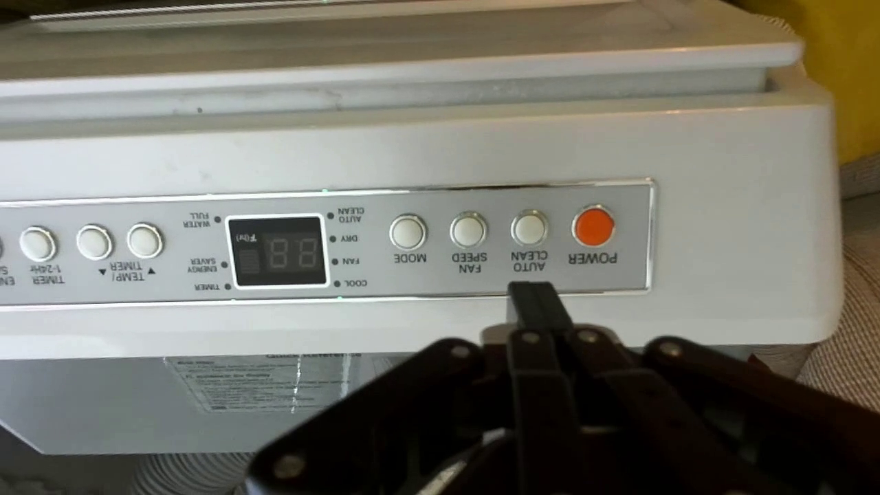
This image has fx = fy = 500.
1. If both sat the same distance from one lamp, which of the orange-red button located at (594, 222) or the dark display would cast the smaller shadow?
the orange-red button
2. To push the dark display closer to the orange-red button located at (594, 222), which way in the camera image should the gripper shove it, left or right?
right
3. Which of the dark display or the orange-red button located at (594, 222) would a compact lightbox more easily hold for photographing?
the orange-red button
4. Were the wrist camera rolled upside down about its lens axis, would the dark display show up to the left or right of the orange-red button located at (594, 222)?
right
